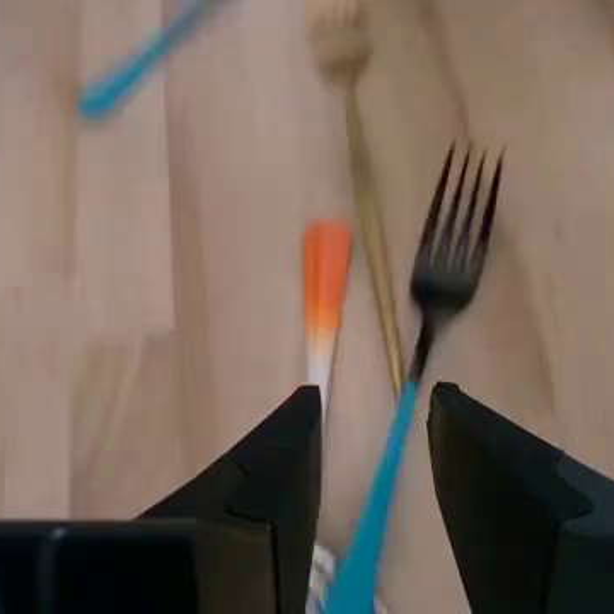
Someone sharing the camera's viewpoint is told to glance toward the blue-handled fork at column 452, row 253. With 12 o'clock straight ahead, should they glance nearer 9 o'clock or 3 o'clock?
3 o'clock

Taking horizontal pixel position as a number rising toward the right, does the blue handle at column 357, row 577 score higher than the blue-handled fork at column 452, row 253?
no

